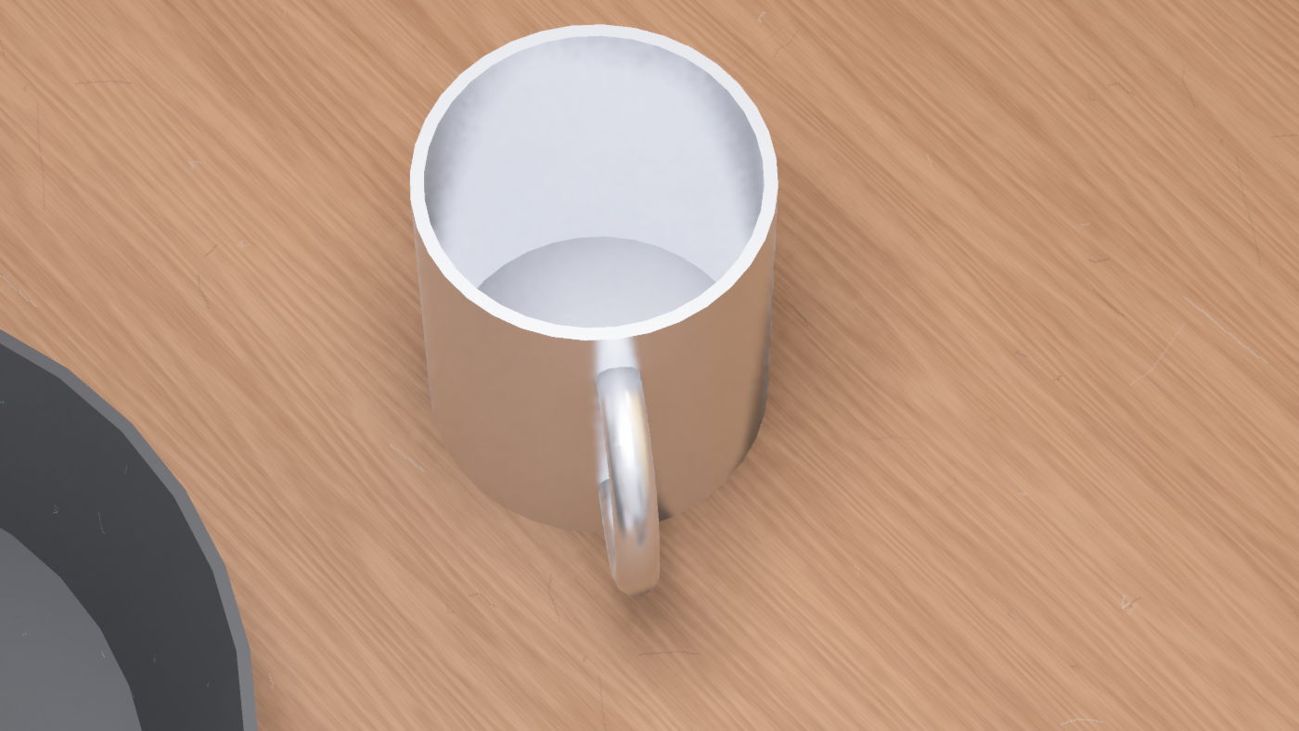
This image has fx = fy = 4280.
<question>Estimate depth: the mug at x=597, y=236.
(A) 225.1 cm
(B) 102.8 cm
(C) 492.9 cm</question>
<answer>B</answer>
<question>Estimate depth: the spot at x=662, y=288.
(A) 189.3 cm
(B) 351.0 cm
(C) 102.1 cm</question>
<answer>C</answer>
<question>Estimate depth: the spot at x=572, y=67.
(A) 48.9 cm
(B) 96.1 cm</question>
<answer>B</answer>
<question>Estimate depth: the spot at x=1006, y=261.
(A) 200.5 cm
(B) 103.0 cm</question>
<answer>B</answer>
